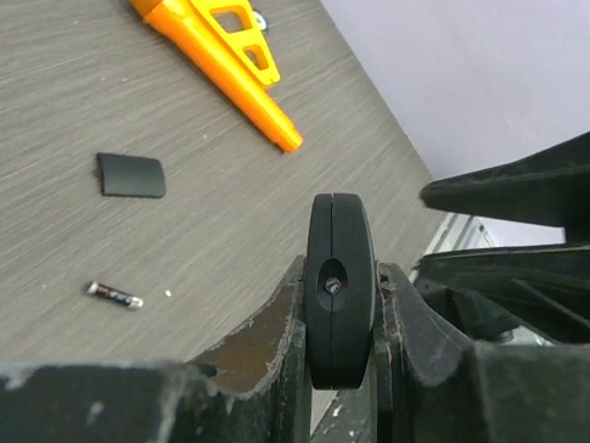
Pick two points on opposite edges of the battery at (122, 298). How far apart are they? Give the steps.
Actual size ~ 4.3 cm
Edge pixels: (88, 286), (141, 305)
Size in pixels = sqrt((141 - 88)**2 + (305 - 286)**2) = 56 px
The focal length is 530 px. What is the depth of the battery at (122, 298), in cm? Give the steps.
Distance = focal length * actual size / size in pixels = 530 * 4.3 / 56 = 40.7 cm
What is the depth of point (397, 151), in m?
0.822
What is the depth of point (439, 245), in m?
0.809
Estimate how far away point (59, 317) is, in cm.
37.3
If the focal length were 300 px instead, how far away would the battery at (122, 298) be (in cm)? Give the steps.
Distance = focal length * actual size / size in pixels = 300 * 4.3 / 56 = 23.0 cm
